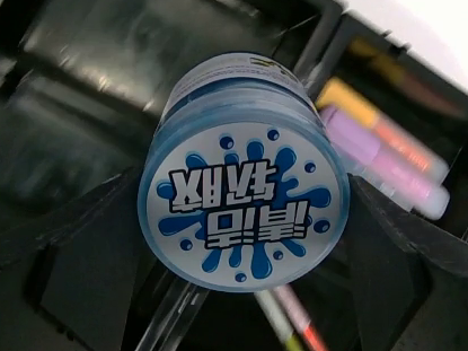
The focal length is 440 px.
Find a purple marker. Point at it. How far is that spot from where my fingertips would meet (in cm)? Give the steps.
Where the fingertips would meet: pixel (244, 182), depth ≈ 14.9 cm
Purple marker: pixel (349, 137), depth ≈ 30.2 cm
Forward = object depth - fingertip depth = 30.2 - 14.9 = 15.3 cm
Right of the fingertips ≈ 6.5 cm
Down from the fingertips ≈ -1.4 cm
Total distance = sqrt(forward^2 + right^2 + down^2) = sqrt(15.3^2 + 6.5^2 + (-1.4)^2) = 16.7 cm
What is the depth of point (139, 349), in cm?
22.8
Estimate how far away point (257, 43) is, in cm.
30.5
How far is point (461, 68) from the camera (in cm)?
34.1
